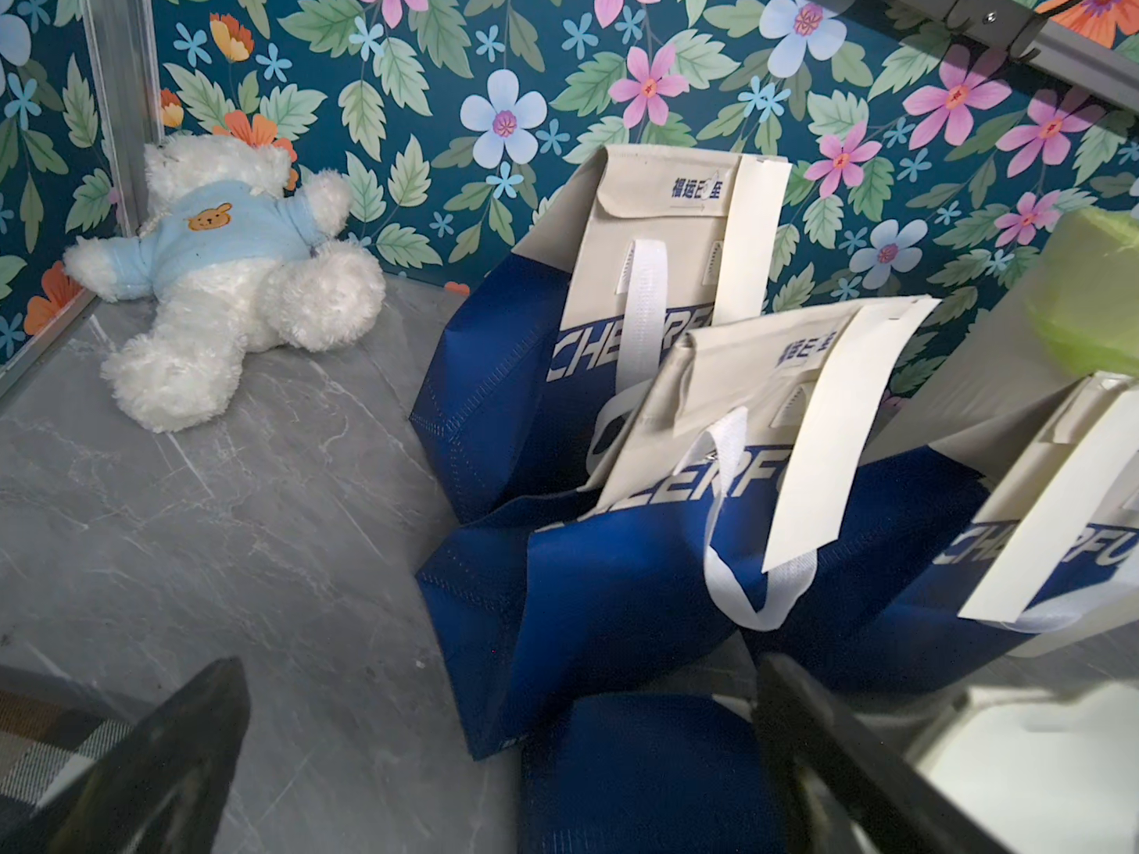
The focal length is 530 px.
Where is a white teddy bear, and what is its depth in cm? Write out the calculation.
Position in the image: (256, 282)
Edges: (169, 139), (253, 351)
Size in pixels = √((253 - 169)² + (351 - 139)²) = 228 px
True size ≈ 18.6 cm
Depth = focal length × true size / size in pixels = 530 × 18.6 / 228 = 43.2 cm
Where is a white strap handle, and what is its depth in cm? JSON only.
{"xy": [1053, 614], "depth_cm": 29.2}
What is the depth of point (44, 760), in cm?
21.8
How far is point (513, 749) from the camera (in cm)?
30.9
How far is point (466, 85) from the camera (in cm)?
52.5
